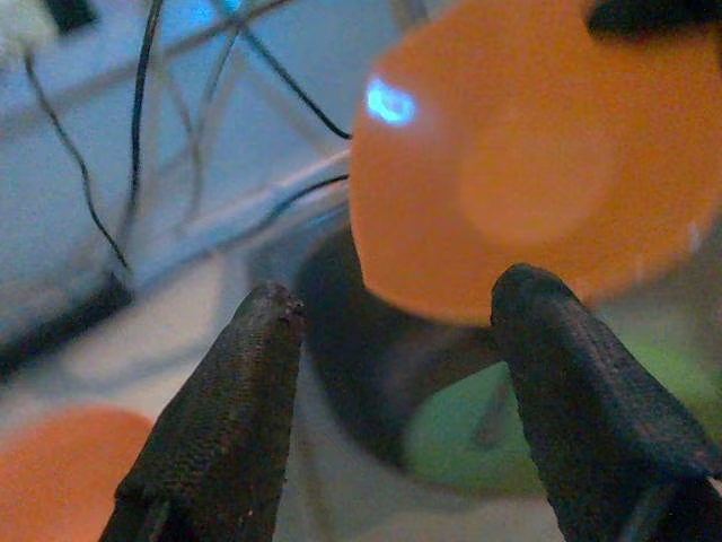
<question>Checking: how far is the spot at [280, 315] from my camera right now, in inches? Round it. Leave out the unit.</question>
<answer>3</answer>
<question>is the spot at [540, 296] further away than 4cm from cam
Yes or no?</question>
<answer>Yes</answer>
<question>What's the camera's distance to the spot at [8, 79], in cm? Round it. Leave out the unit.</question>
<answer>39</answer>
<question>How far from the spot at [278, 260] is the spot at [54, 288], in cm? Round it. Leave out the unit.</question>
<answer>27</answer>
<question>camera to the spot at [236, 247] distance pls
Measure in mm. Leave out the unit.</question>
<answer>510</answer>
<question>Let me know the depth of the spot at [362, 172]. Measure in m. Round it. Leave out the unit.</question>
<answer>0.30</answer>
